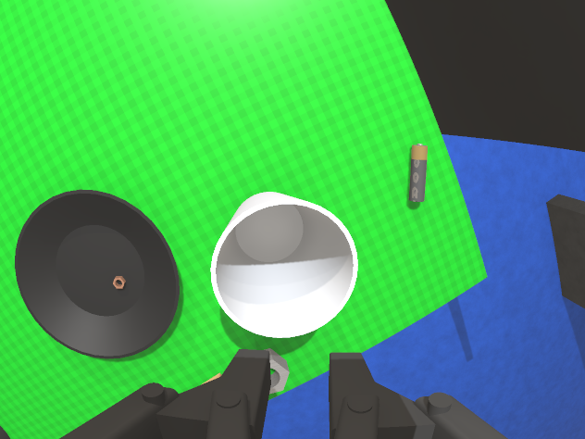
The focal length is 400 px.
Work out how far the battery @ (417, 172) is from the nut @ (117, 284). 28.0 centimeters
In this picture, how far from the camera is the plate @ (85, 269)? 31.6 centimeters
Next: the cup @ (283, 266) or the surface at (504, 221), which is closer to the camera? the cup @ (283, 266)
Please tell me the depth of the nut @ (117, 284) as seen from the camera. 32.1 centimeters
